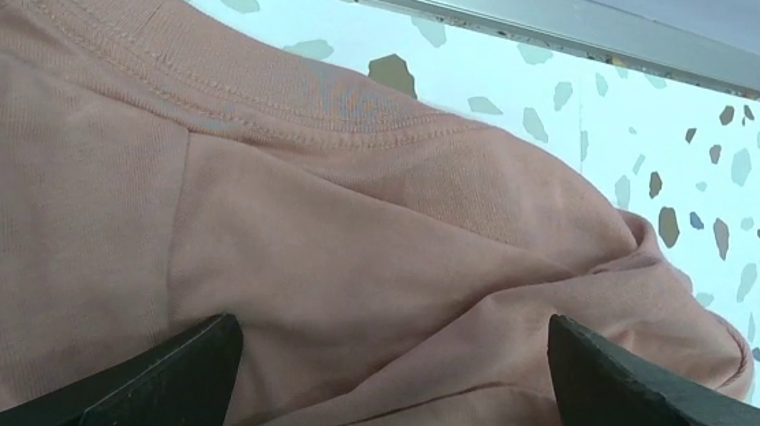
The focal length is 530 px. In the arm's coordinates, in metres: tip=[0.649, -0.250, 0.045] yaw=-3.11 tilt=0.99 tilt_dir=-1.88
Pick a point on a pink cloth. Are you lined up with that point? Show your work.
Pink cloth: at (175, 171)
Spot straight below the gripper: (375, 322)
Gap right in the picture ~ -0.055 m
Gap up in the picture ~ 0.041 m
Picture right, in the arm's axes = (cos(yaw), sin(yaw)) = (cos(-3.11), sin(-3.11)) = (-1.000, -0.032)
Picture up, in the arm's axes = (-sin(yaw), cos(yaw)) = (0.032, -1.000)
Move = gap right * picture right + gap up * picture up = -0.055 * (-1.000, -0.032) + 0.041 * (0.032, -1.000) = (0.056, -0.039) m
New position = tip + move = (0.649, -0.250) + (0.056, -0.039) = (0.705, -0.289) m
Length of the move = sqrt(0.056**2 + (-0.039)**2) = 0.068 m
Lined up (within 0.02 m)? 0.068 >= 0.02, so no
